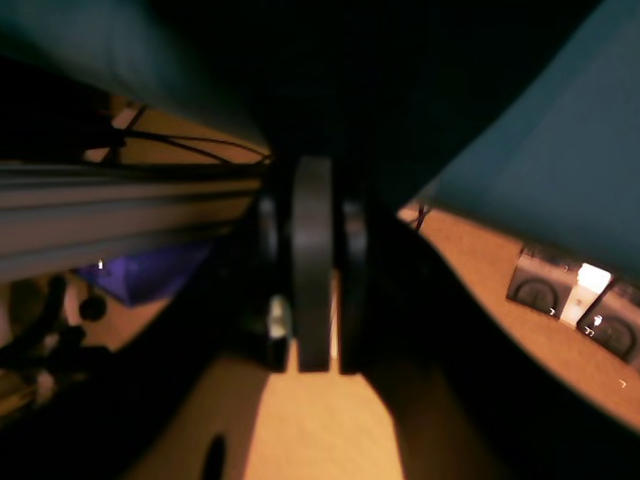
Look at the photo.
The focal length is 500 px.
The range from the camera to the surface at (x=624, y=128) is 16.1 cm.
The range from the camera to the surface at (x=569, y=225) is 17.4 cm.
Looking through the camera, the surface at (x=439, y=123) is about 18.3 cm away.
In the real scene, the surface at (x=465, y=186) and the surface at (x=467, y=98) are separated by 3.3 cm, point to point.
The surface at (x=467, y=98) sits 17.9 cm from the camera.
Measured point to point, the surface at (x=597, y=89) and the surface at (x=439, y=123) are 5.3 cm apart.
